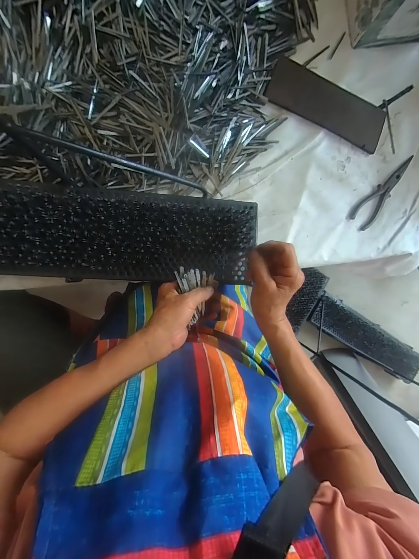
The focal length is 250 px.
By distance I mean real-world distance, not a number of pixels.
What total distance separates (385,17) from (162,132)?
46.2 centimetres

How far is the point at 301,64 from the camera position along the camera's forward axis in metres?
0.490

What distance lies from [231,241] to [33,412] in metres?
0.350

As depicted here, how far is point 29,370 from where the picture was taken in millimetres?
491

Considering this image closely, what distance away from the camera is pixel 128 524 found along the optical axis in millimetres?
158

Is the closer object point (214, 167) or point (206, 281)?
point (206, 281)

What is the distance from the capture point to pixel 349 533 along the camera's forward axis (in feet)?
0.601

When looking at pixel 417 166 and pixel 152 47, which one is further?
pixel 417 166

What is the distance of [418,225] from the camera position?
1.809 feet

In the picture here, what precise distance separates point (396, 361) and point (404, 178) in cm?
91.0

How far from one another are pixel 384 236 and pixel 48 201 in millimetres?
646

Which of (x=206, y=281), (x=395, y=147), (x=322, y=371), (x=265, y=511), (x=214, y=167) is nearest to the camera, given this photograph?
(x=265, y=511)

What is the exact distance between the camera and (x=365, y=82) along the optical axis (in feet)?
1.636

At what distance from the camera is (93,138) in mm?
410

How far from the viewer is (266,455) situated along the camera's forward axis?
21.8 cm

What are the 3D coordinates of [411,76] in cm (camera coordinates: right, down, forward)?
(42.6, -42.8, 51.7)

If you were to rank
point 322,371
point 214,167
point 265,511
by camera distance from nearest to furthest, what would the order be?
1. point 265,511
2. point 214,167
3. point 322,371

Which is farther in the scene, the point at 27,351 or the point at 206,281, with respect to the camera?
the point at 27,351

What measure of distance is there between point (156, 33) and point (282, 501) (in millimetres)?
642

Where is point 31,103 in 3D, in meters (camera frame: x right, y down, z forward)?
(-0.292, -0.288, 0.401)

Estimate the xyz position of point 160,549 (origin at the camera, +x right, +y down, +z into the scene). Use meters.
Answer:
(-0.030, 0.166, 0.151)

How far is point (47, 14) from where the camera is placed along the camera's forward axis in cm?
40.0

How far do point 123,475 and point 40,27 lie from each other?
0.644 m
